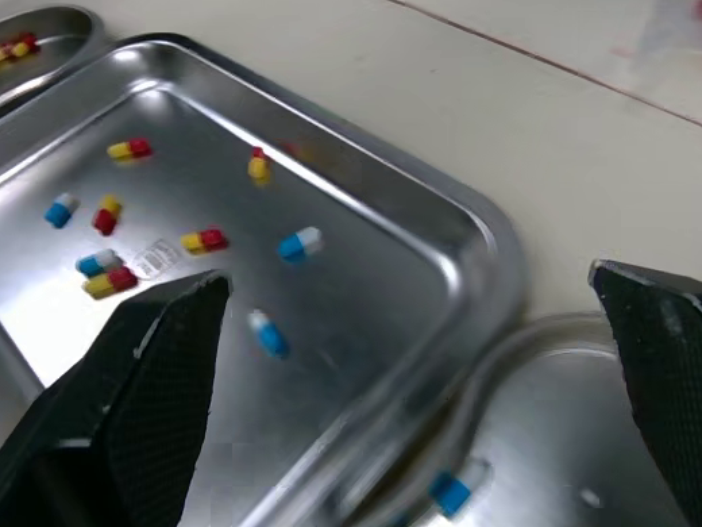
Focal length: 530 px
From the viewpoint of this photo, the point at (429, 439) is 7.0 in away.
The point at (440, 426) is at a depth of 7.1 in.
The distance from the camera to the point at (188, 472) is 3.2 in.
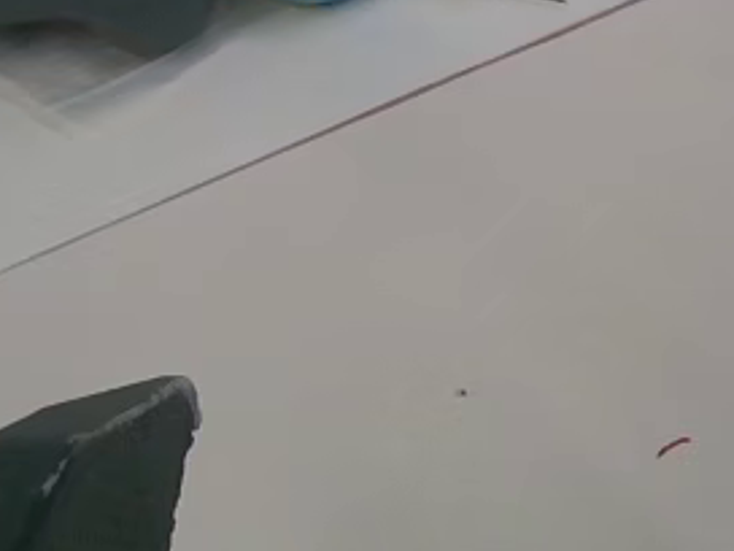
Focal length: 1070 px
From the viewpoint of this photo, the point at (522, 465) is 8.5 in away.
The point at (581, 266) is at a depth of 10.0 in.
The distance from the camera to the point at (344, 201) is 11.1 in.
